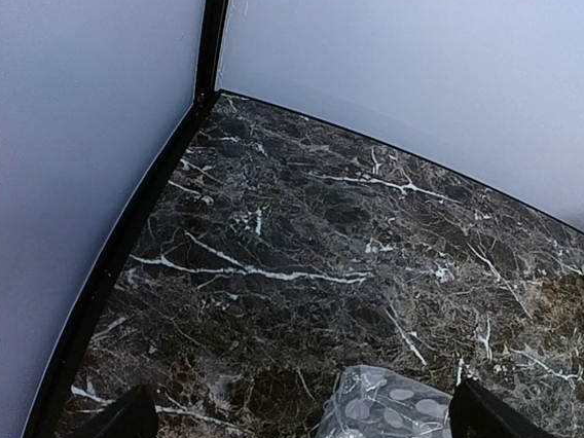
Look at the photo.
1. distance camera the point at <125, 416>
(Unit: millimetres)
72
2. distance camera the point at <14, 97>
(Unit: millimetres)
176
3. distance camera the point at <132, 367>
(Unit: millimetres)
300
4. distance camera the point at <95, 174>
(Unit: millimetres)
326
